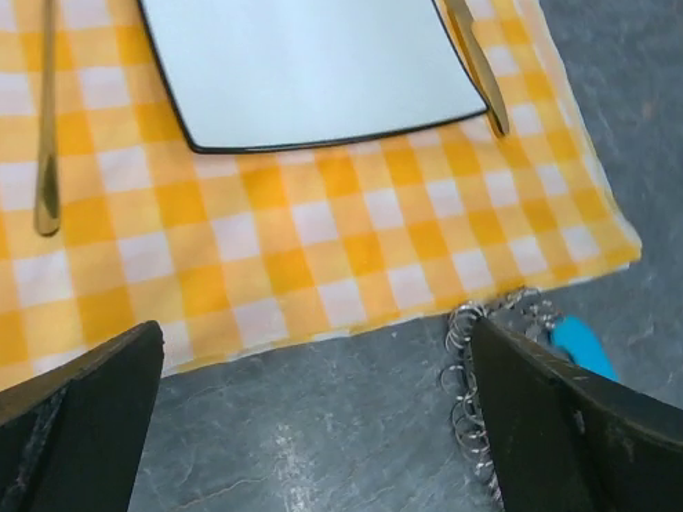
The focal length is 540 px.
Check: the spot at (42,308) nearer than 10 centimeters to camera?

no

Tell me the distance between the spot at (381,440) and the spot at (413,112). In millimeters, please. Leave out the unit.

212

